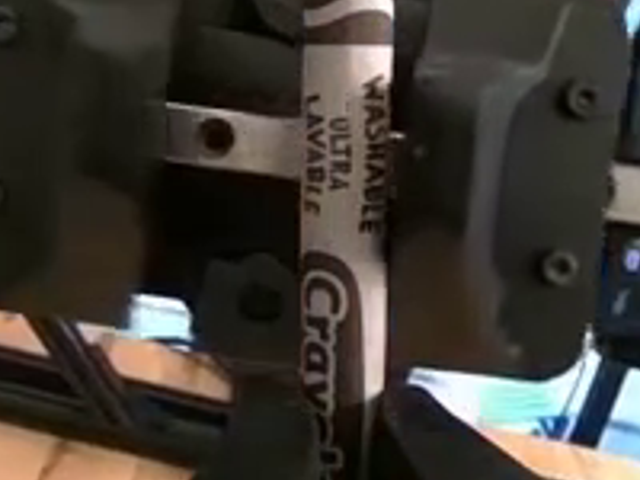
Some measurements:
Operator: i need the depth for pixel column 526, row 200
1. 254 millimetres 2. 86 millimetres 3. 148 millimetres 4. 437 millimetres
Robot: 3
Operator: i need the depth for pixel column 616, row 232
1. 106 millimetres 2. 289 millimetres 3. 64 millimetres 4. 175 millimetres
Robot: 4
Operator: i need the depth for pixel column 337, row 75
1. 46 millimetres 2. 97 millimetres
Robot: 2
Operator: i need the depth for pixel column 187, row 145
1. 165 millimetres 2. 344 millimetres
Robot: 1
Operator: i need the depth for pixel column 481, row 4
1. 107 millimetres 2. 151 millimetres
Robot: 2
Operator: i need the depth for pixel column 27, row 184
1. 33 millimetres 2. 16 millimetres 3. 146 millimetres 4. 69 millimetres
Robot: 3
